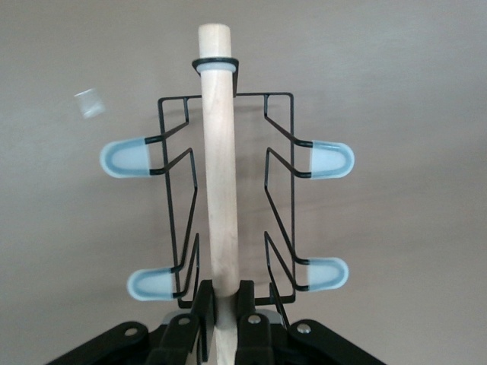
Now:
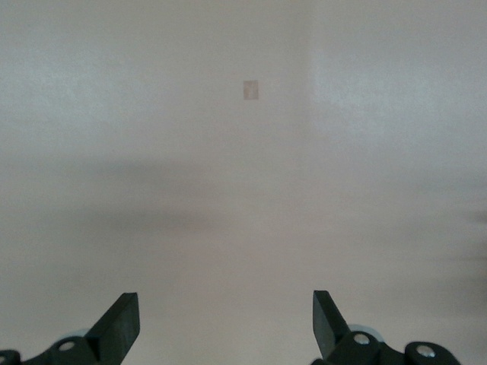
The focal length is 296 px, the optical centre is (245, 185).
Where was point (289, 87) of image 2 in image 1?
[137, 84]
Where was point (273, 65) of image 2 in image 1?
[106, 63]
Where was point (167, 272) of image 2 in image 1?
hidden
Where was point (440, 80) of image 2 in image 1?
[333, 16]
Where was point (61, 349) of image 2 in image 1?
on the gripper
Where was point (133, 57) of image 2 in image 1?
out of view
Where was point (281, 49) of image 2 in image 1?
[109, 37]
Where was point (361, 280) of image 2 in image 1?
[314, 299]
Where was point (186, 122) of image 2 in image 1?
[28, 166]
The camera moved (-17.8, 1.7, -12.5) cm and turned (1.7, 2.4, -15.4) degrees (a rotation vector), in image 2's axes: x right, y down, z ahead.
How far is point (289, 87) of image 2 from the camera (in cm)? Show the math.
Same point in image 1: (137, 84)
Lens distortion: small
Corrected for the turn = (137, 84) rotated by (-1.7, -2.4, 15.4) degrees = (154, 66)
Shift in x = 154 - 289 = -135 px
Pixels from centre = 154 - 245 = -91 px
Depth = (focal length × move right - pixels from centre × move ahead) / shift = (296 × (-17.8) - (-91) × (-12.5)) / (-135) = (-5268.8 - 1137.5) / (-135) = -6406.3 / (-135) = 47.5 cm
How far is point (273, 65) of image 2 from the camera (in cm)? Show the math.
Same point in image 1: (106, 63)
Lens distortion: small
Corrected for the turn = (106, 63) rotated by (-1.7, -2.4, 15.4) degrees = (129, 37)
Shift in x = 129 - 273 = -144 px
Pixels from centre = 129 - 245 = -116 px
Depth = (focal length × move right - pixels from centre × move ahead) / shift = (296 × (-17.8) - (-116) × (-12.5)) / (-144) = (-5268.8 - 1450) / (-144) = -6718.8 / (-144) = 46.7 cm
